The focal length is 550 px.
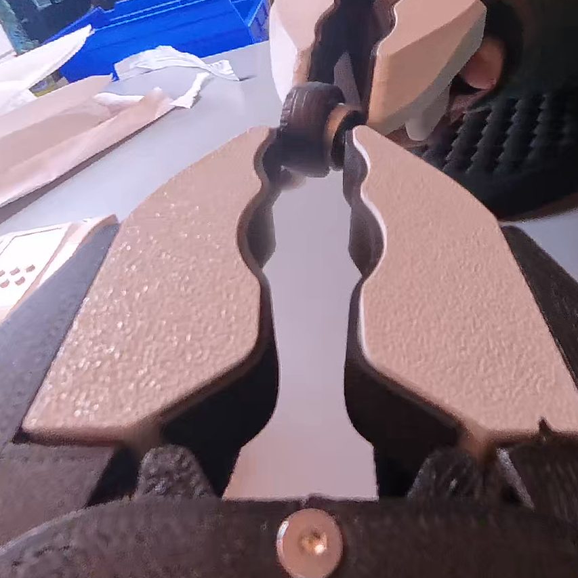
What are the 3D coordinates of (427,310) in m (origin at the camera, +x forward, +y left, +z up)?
(0.080, -0.020, -0.002)

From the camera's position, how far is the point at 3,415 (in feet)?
0.233

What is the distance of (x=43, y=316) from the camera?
0.267 feet

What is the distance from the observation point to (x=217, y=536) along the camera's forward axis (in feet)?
0.187

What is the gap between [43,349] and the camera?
7.8cm

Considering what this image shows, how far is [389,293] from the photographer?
0.083m

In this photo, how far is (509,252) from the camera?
0.089m

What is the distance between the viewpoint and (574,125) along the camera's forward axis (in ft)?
0.997

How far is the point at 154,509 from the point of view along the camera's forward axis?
0.059 m

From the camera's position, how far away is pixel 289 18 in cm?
15.6

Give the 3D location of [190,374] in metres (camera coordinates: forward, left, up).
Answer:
(0.074, 0.012, -0.009)
